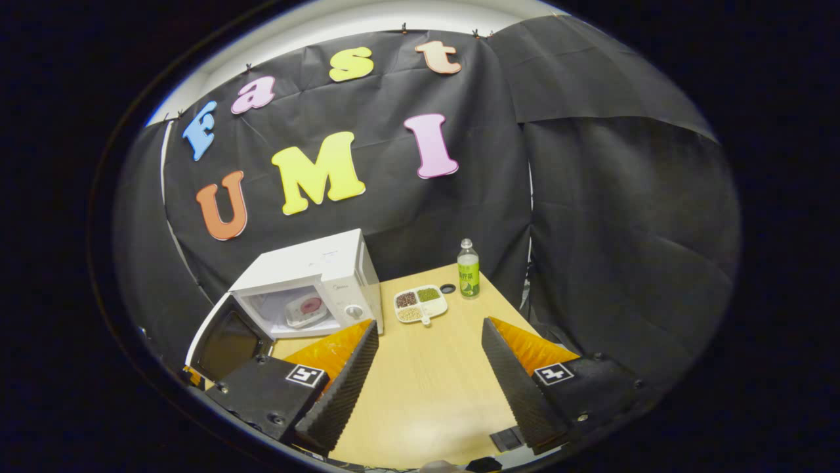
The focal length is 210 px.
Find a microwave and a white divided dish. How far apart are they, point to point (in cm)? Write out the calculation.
Microwave: pixel (284, 307), depth: about 59.5 cm
White divided dish: pixel (433, 307), depth: about 61.5 cm
Difference across the image: about 52.8 cm
Depth difference = 61.5 - 59.5 = 2.0 cm
Straight-line distance = sqrt(difference across the image^2 + depth difference^2) = sqrt(52.8^2 + 2.0^2) = 52.8 cm
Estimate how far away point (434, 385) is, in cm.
36.4
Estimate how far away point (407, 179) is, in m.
0.79
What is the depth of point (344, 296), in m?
0.46
